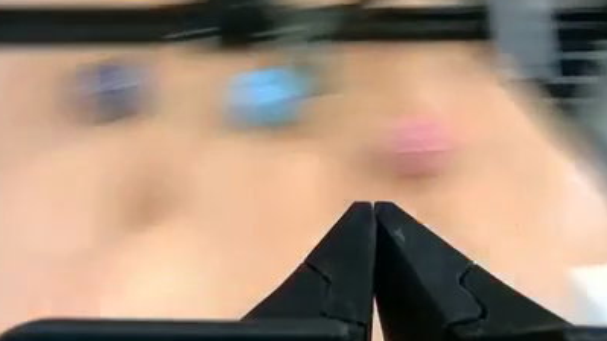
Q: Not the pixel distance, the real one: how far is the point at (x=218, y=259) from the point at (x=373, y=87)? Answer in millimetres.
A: 303 mm
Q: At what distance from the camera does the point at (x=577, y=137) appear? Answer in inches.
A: 21.6 in
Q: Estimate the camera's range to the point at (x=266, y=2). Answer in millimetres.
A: 625 mm
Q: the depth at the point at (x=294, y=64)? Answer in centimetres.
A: 61.8 cm
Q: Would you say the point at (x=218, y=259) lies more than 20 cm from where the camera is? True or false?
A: true
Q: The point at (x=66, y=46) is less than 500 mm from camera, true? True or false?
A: false
